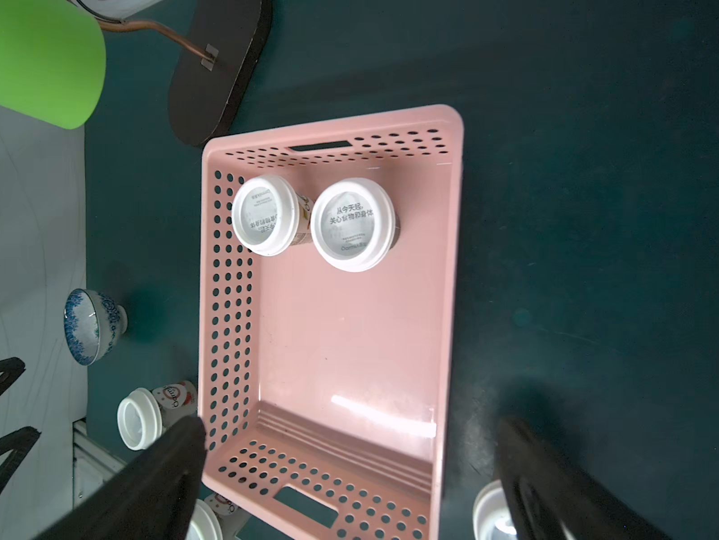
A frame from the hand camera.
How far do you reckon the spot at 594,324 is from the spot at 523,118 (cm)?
16.4 cm
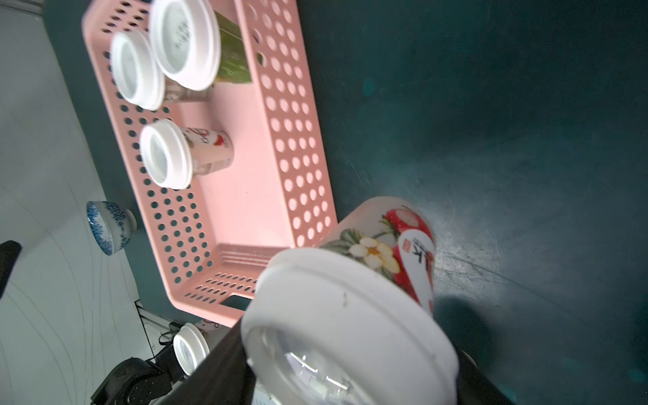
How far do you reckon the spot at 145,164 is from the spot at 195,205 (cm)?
10.8 cm
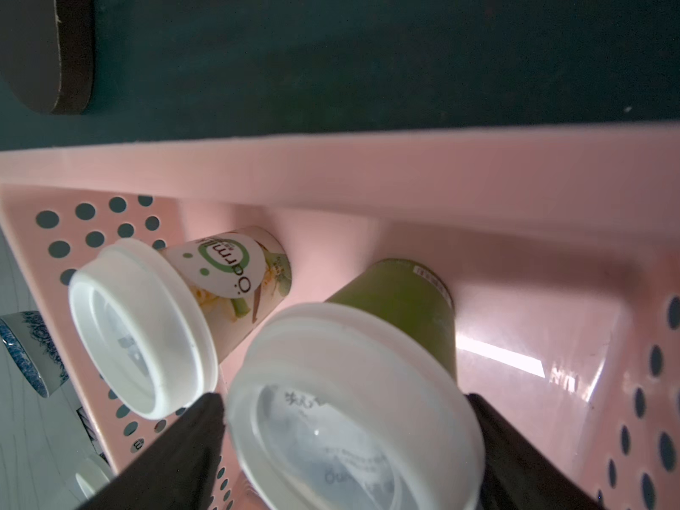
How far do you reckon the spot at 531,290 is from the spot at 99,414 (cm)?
23.4 cm
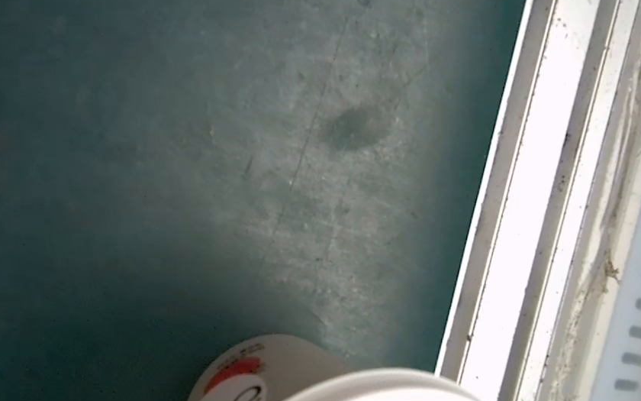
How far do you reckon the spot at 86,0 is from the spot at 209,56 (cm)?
2.6 cm
